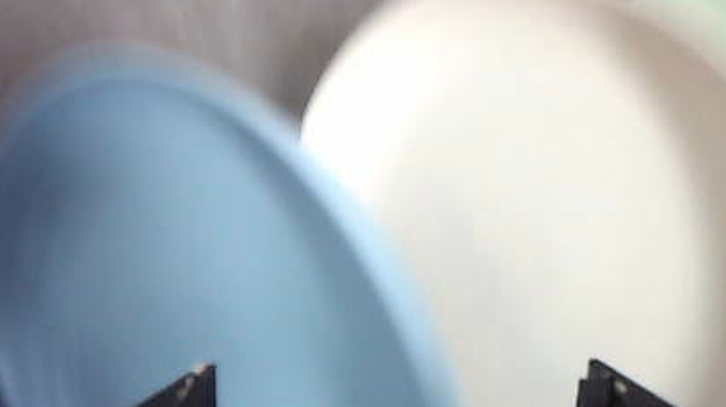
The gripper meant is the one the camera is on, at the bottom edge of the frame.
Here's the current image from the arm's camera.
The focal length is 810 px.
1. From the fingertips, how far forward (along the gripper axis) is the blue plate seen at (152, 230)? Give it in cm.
10.2 centimeters
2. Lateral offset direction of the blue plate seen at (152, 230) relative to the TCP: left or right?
left
